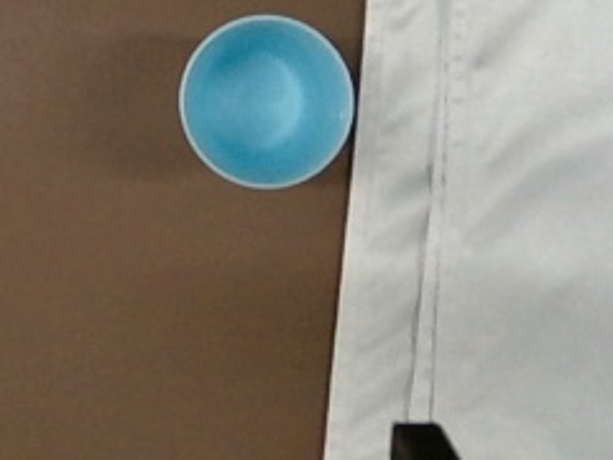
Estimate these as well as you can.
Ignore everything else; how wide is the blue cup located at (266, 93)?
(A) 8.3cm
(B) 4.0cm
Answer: (A) 8.3cm
